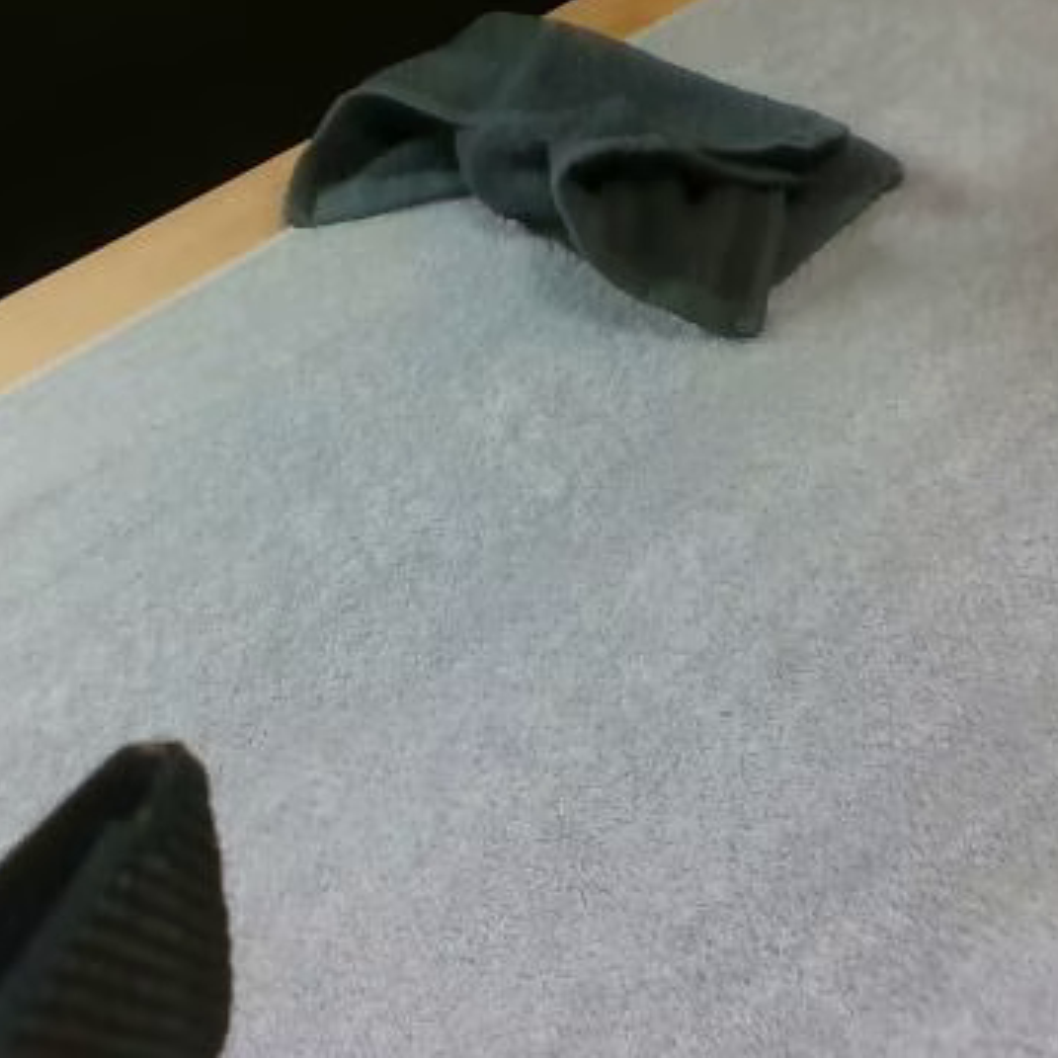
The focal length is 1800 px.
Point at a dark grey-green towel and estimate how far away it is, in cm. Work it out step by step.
Location: (691, 185)
Edge pixels: (339, 101), (836, 228)
Size in pixels = √((836 − 339)² + (228 − 101)²) = 513 px
Real size ≈ 20.6 cm
Depth = focal length × real size / size in pixels = 1800 × 20.6 / 513 = 72.3 cm
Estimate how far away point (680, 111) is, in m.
0.686
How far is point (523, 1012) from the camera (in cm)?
46.3
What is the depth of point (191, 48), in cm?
113.7
